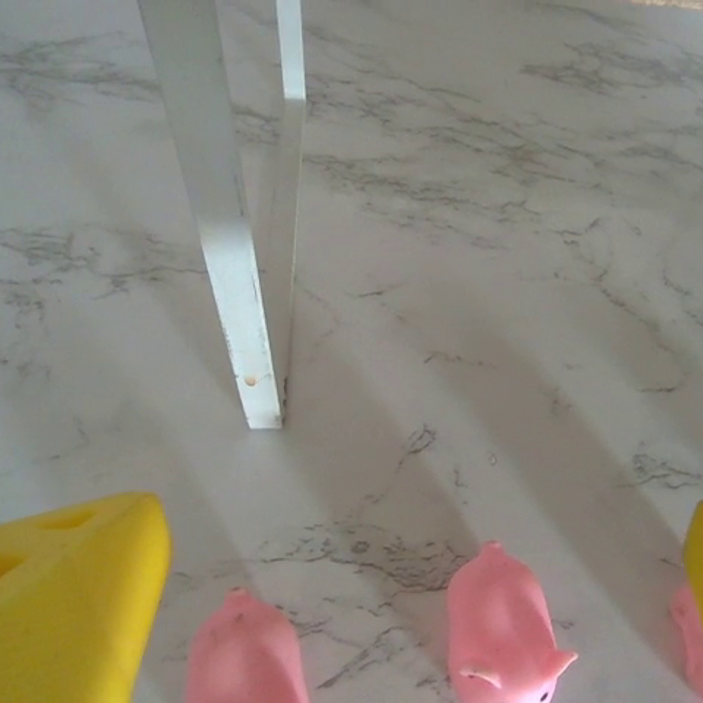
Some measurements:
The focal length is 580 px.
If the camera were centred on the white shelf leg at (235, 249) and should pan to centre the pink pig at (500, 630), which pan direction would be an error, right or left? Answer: left
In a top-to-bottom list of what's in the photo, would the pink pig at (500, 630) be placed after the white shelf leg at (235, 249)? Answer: yes
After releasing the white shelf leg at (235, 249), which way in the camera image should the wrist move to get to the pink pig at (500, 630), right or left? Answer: right
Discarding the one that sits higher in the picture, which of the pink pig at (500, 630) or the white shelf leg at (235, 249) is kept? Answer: the pink pig
